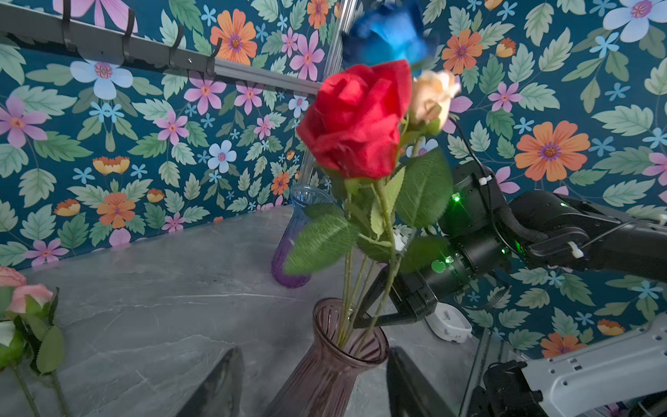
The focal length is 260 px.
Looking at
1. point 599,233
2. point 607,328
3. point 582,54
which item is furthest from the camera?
point 607,328

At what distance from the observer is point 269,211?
0.896 metres

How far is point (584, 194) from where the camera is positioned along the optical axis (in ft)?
1.922

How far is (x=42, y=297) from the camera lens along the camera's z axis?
380mm

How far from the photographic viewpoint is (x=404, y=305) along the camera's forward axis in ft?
0.942

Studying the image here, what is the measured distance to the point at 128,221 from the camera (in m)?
0.580

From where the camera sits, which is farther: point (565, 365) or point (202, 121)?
point (202, 121)

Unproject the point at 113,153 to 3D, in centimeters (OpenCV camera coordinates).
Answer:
(-44.7, -10.4, 50.2)

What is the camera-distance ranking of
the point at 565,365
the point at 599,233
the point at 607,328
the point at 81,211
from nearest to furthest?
the point at 599,233
the point at 565,365
the point at 81,211
the point at 607,328

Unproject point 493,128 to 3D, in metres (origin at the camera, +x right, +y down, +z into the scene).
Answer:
(0.388, -0.182, 0.655)

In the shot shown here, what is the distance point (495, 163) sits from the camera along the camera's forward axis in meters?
0.669

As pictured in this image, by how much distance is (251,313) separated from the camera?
1.759 ft

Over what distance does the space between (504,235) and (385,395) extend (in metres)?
0.369

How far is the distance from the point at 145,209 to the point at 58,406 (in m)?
0.384

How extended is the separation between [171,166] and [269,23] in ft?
1.323

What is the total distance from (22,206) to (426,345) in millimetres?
858

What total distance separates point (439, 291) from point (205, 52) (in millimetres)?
616

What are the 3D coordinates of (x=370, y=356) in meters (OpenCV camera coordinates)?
(0.042, 0.160, 0.297)

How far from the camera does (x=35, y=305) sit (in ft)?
1.200

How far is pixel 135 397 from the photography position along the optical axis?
0.351 m

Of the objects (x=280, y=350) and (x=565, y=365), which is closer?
(x=565, y=365)

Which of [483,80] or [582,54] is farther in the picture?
[483,80]

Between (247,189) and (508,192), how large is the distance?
734mm
